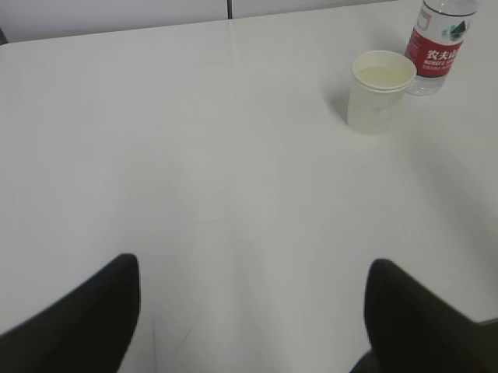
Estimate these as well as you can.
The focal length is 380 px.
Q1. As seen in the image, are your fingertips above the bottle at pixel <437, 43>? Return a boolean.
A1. False.

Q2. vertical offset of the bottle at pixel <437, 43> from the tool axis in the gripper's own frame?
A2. The gripper should go 5 cm up.

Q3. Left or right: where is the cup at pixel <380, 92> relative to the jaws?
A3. Right.

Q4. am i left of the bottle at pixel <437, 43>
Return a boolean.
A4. True

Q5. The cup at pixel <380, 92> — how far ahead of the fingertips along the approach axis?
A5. 32 cm more.

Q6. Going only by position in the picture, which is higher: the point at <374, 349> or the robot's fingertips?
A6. In the picture, the robot's fingertips appear higher than the point at <374, 349>.

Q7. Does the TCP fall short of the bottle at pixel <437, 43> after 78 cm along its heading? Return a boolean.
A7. False

